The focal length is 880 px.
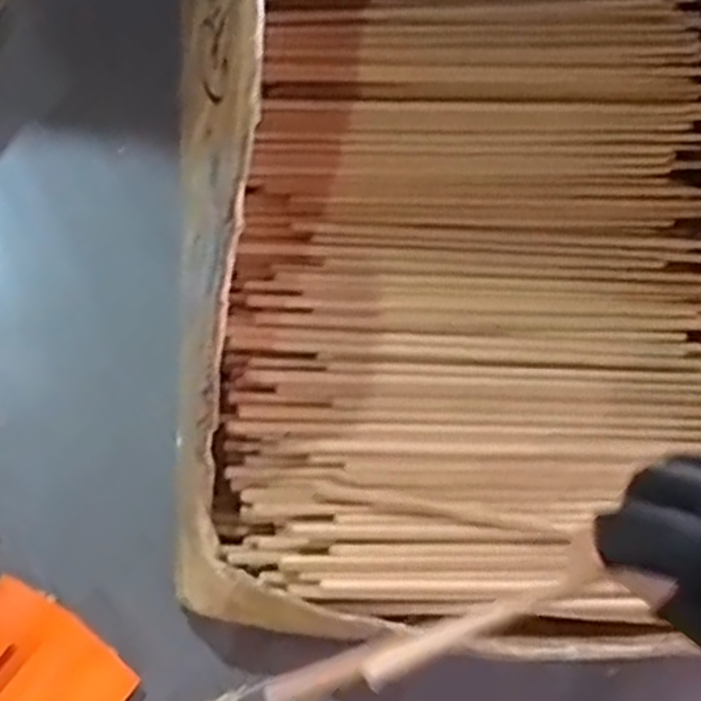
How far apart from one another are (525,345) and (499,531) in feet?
0.33

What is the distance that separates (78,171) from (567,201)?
29.5cm

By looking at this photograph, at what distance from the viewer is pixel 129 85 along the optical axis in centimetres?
56.7

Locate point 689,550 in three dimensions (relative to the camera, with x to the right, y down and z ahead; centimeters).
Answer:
(11.5, 6.9, 33.7)

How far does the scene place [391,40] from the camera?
1.544ft

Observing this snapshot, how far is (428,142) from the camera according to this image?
48.7 cm

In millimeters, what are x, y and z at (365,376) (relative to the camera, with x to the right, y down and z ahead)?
(5, 12, 451)

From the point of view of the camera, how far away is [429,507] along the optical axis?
1.407 ft

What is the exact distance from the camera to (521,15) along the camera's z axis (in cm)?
48.9

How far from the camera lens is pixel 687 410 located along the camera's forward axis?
485 millimetres

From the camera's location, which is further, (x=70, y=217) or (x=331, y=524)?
(x=70, y=217)

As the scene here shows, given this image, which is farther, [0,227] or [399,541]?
[0,227]

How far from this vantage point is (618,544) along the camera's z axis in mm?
347

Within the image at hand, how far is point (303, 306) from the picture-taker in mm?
454

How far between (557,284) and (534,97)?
0.333 feet

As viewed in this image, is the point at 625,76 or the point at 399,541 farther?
the point at 625,76

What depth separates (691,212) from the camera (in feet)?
1.75

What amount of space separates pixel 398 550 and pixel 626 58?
296 mm

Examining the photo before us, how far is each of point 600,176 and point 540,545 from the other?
20.8 centimetres

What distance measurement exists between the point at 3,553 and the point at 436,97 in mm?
329

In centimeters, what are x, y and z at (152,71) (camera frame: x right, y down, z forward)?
(-13.2, -18.6, 57.0)
